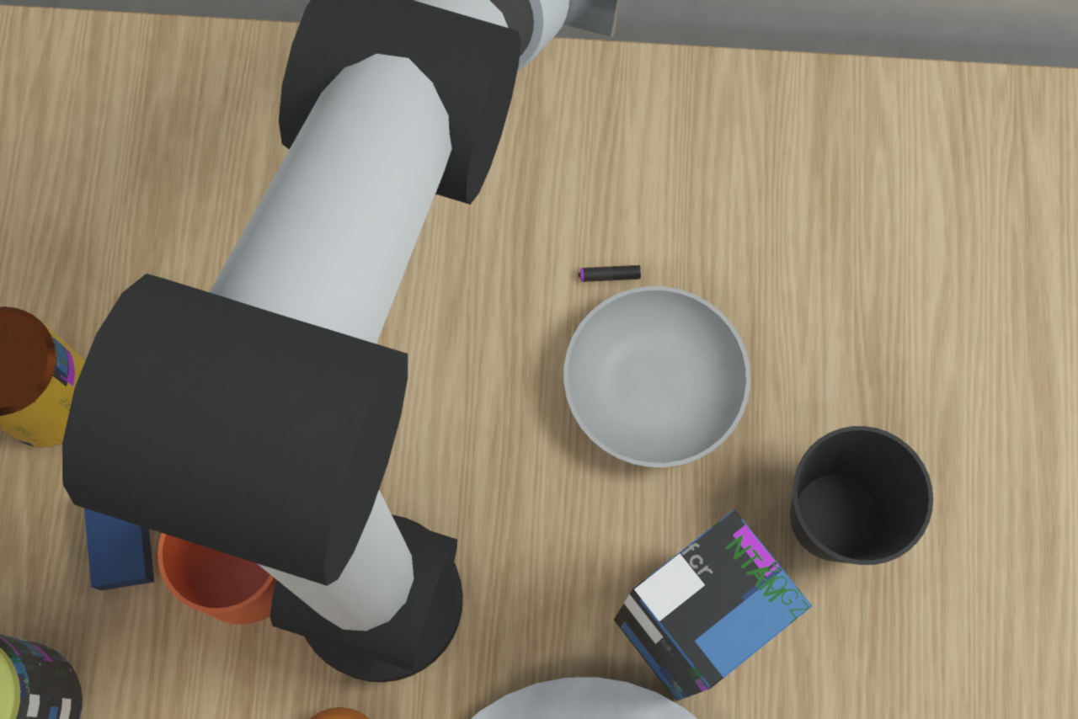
farther object (the box near 710,608 | the block near 117,552): block
camera-to-surface at 255,576 distance (centimetres): 106
camera range to the battery near 610,273 (centimetres): 111
the surface at 360,668 camera depth (centimetres): 101
the bowl near 657,376 depth estimate (centimetres): 109
camera depth of the surface at 641,444 (centimetres): 108
distance camera to the surface at 822,130 (centimetres): 115
the surface at 668,354 z-depth (centimetres): 110
